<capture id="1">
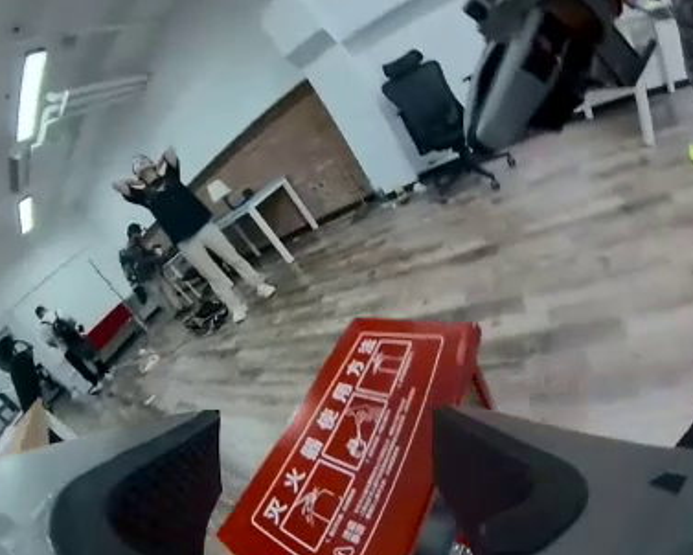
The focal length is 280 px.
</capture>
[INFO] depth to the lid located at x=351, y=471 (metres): 0.25
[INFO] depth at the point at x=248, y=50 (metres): 2.12
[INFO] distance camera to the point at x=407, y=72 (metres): 1.90
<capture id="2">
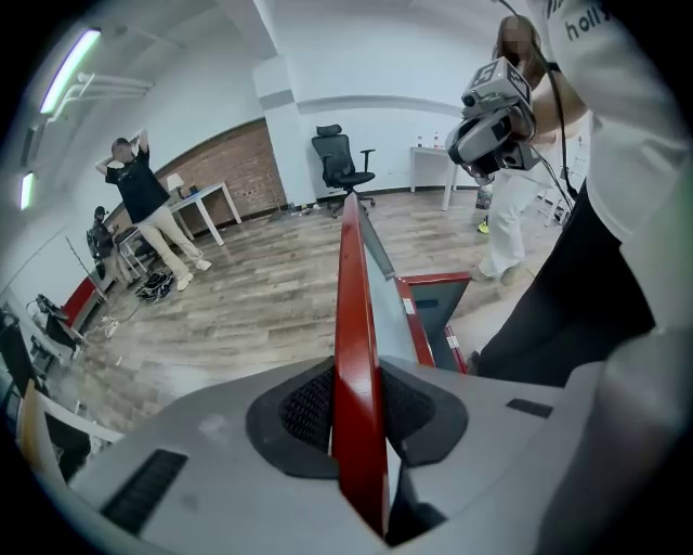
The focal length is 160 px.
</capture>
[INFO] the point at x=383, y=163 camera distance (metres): 2.22
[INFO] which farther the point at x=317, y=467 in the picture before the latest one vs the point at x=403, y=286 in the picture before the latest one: point at x=403, y=286 in the picture before the latest one
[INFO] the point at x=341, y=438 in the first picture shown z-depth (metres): 0.28
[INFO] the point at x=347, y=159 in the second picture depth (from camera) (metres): 1.92
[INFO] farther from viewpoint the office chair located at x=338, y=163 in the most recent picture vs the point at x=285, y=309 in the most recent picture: office chair located at x=338, y=163 in the most recent picture
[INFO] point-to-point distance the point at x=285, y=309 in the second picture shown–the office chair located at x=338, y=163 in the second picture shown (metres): 1.97
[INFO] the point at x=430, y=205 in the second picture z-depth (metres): 2.02
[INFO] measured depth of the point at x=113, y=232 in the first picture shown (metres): 4.51
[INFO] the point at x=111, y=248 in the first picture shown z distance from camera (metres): 4.62
